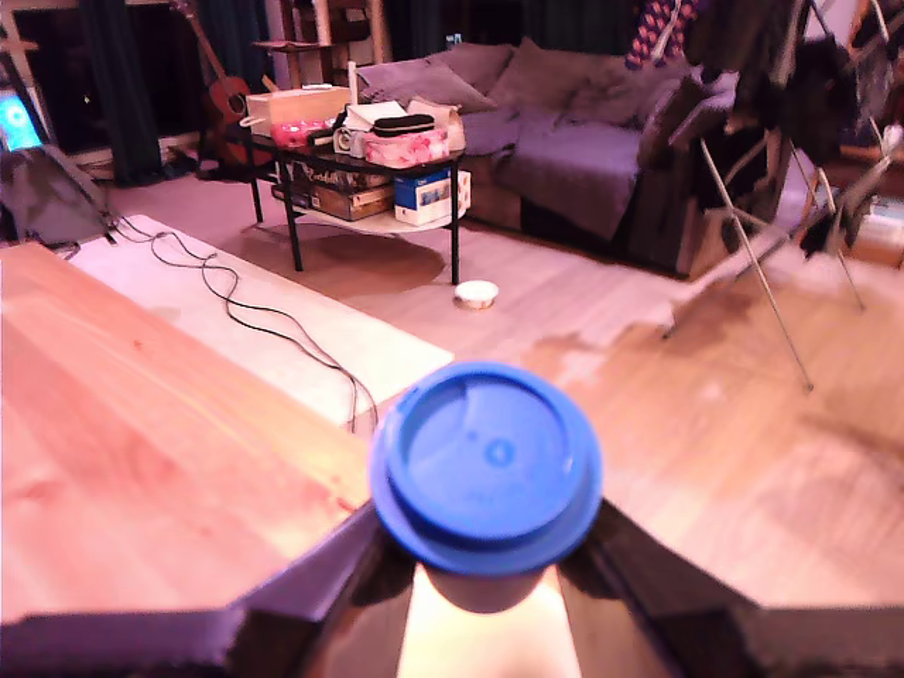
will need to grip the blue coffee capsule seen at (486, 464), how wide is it Around 1.4 in.
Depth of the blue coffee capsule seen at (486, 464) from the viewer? Around 3.8 in.
